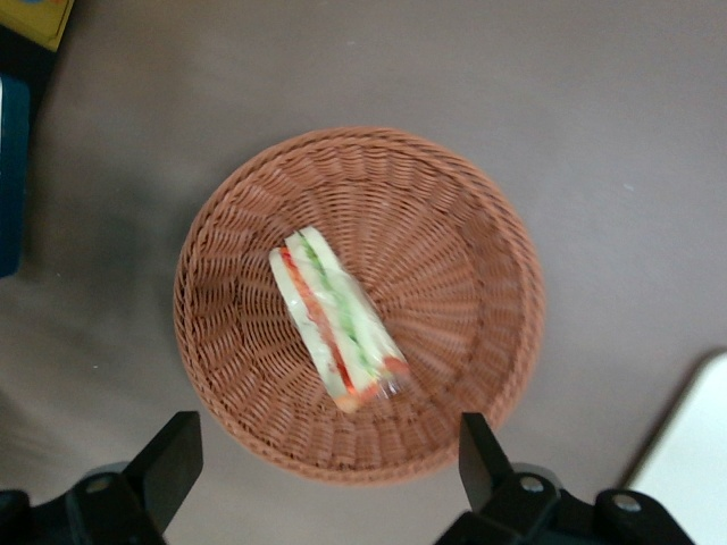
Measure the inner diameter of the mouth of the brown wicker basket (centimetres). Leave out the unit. 27.4
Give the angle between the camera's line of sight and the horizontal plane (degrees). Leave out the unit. 81
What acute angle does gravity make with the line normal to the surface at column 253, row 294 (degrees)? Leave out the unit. 4
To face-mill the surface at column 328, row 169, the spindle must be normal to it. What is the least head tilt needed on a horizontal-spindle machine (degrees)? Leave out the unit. 29
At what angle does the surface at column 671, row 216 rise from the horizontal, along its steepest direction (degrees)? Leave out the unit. 0
